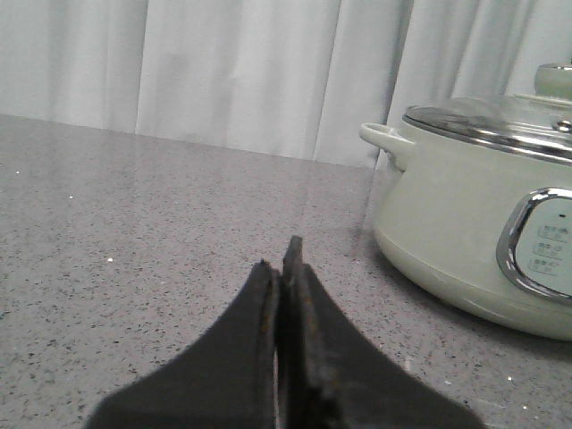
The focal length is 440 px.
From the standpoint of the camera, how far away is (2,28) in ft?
2.352

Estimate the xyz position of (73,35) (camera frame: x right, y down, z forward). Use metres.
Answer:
(-0.347, -0.259, 0.719)

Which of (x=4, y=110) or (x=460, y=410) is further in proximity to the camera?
(x=4, y=110)

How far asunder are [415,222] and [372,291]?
0.215ft

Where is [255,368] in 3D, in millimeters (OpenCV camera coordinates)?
(-5, 27, 67)

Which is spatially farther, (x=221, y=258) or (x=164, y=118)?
(x=164, y=118)

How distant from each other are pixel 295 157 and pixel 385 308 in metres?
0.493

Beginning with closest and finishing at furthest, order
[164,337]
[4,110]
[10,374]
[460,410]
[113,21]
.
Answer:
1. [460,410]
2. [10,374]
3. [164,337]
4. [113,21]
5. [4,110]

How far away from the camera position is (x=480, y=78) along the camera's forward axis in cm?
75.0

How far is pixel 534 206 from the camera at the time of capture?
0.914 feet

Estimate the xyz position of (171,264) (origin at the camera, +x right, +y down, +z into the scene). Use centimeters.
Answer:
(-9.1, 5.5, 34.6)

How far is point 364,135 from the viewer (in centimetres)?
37.0

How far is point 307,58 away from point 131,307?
1.841 ft

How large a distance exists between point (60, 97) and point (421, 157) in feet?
2.164

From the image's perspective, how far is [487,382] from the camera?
0.265m

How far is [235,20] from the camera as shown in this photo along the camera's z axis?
0.722 m

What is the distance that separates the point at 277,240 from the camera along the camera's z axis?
42.3 cm

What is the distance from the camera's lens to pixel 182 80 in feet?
2.453

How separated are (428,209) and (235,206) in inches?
9.29

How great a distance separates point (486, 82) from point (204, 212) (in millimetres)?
559

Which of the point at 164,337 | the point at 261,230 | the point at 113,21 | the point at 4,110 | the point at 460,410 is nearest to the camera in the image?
the point at 460,410

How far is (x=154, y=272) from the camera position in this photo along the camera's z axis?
332 mm

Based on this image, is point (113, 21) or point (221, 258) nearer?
point (221, 258)
